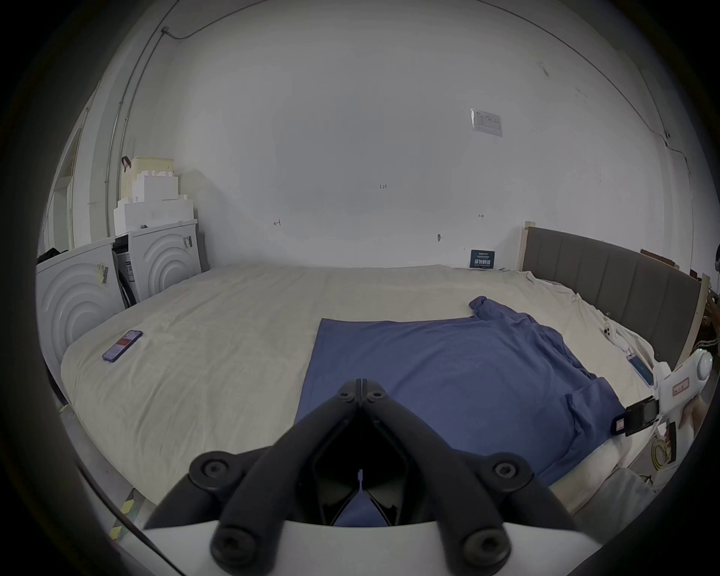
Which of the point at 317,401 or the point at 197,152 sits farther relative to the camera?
the point at 197,152

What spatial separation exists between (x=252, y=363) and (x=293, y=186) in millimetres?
1071

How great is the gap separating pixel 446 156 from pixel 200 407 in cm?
144.8

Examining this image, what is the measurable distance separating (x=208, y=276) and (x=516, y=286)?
155.0cm

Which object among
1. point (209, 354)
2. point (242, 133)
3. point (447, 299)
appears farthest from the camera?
point (242, 133)

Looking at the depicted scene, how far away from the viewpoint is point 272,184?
3.679 feet

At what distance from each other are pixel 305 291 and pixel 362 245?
0.551 meters

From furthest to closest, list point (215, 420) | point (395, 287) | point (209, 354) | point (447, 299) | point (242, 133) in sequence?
point (242, 133) → point (395, 287) → point (447, 299) → point (209, 354) → point (215, 420)

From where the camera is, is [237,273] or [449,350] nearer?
[449,350]

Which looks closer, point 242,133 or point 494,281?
point 494,281

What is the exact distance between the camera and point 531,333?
1.461 ft

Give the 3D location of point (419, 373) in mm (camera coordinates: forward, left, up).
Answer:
(372, -110, -161)

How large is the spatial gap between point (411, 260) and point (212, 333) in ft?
3.491

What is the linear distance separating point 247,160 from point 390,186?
0.922 metres

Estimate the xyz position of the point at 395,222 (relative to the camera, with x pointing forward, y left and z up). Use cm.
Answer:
(116.2, -19.9, 37.5)

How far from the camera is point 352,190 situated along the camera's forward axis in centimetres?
111.7

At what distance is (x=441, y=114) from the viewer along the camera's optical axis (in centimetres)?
91.5

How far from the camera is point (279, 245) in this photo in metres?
1.242

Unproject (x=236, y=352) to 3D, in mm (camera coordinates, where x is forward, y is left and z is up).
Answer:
(411, 278, -143)

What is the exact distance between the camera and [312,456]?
0.053 metres

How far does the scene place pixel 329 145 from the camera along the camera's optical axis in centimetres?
103.1

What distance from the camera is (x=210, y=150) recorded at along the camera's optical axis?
1.034m

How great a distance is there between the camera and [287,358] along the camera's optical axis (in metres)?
0.413
